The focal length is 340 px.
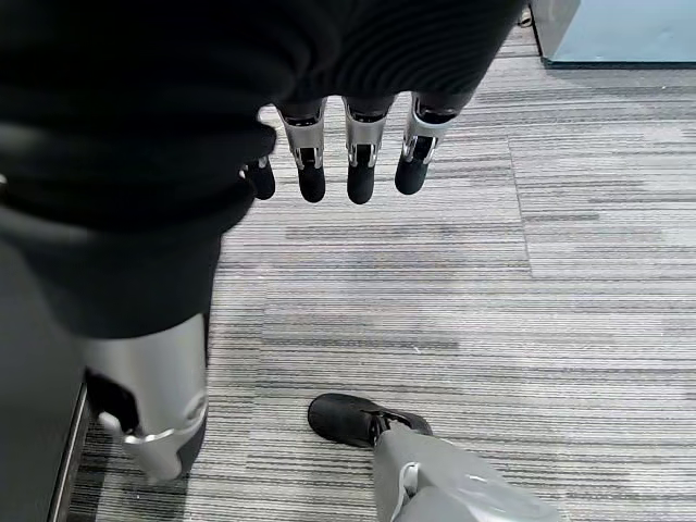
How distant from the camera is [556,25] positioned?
2.217ft

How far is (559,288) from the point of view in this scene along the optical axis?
22.62 inches

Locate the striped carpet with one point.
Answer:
[522,327]

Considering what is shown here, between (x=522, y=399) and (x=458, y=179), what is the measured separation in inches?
15.85

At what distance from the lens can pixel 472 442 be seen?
1.702ft

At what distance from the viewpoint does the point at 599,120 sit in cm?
66.6

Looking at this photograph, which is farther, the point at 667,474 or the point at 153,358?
the point at 667,474

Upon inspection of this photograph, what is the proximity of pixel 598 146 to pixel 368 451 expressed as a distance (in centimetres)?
69.3

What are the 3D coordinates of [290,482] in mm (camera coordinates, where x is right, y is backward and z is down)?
(-62, -533, 316)

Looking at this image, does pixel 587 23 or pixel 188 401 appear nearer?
pixel 188 401

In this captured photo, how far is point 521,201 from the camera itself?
633mm

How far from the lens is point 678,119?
2.116 ft

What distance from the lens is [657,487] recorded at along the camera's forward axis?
0.47 m

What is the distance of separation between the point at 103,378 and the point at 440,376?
1.812 feet

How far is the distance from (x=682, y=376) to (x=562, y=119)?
49.6 centimetres

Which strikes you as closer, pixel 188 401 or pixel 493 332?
pixel 188 401

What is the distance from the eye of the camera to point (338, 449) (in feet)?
1.77

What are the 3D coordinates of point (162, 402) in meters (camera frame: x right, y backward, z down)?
(-0.037, -0.077, 0.028)
